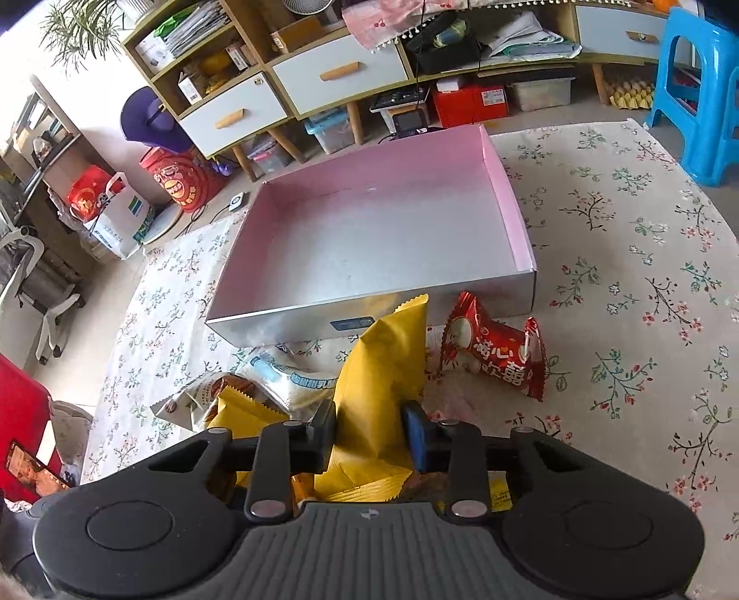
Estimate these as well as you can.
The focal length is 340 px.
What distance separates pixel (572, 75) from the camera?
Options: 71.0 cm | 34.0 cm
71.0 cm
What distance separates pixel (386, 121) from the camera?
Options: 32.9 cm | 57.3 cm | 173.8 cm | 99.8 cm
99.8 cm
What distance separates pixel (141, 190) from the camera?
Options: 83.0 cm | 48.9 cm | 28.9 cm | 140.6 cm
140.6 cm
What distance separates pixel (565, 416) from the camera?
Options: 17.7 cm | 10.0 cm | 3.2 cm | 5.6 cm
17.7 cm
